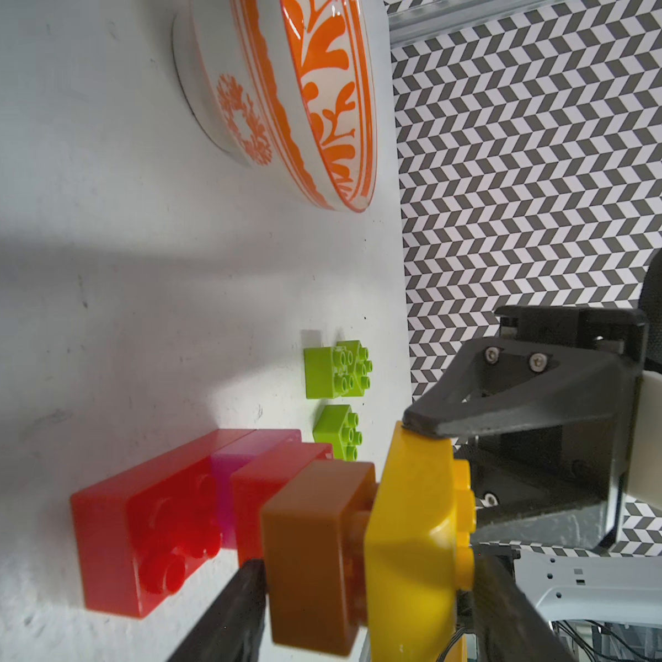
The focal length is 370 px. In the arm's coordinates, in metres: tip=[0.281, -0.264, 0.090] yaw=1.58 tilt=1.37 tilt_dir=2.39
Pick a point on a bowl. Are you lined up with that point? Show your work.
Bowl: pixel (272, 60)
Where the gripper would land if lowered vertically: (181, 555)
Error right in the picture ~ -0.033 m (as if seen from straight overhead; perspective puts the point's pixel right of the landing spot)
Error up in the picture ~ 0.131 m
Picture right, in the arm's axes = (cos(yaw), sin(yaw)) = (cos(1.58), sin(1.58)) = (-0.009, 1.000)
Picture up, in the arm's axes = (-sin(yaw), cos(yaw)) = (-1.000, -0.009)
Move = error right * picture right + error up * picture up = -0.033 * (-0.009, 1.000) + 0.131 * (-1.000, -0.009) = (-0.131, -0.034) m
Target = tip + move = (0.281, -0.264) + (-0.131, -0.034) = (0.150, -0.298) m
Length of the move = sqrt((-0.131)**2 + (-0.034)**2) = 0.135 m
Lined up (within 0.02 m)? 0.135 >= 0.02, so no
